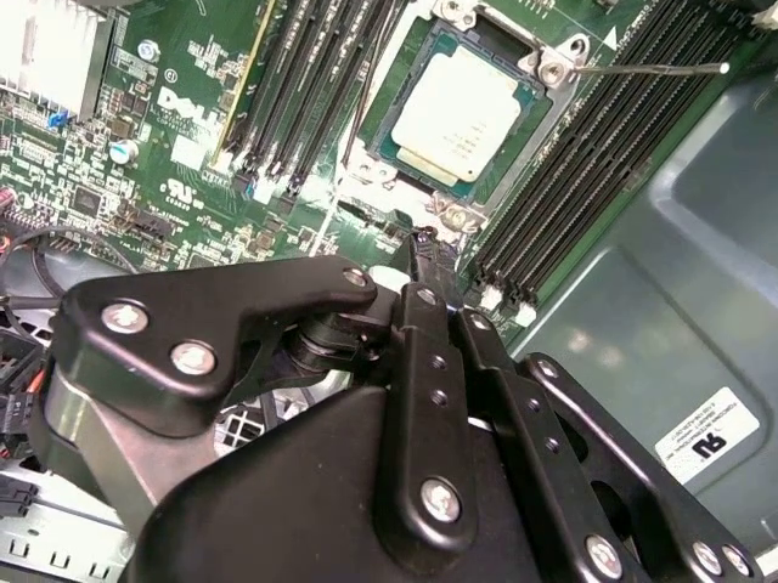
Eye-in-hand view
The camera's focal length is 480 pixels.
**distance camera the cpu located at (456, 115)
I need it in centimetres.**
It's roughly 19.4 cm from the lens.

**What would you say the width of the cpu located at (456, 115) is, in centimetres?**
I'd estimate 4.2 cm.

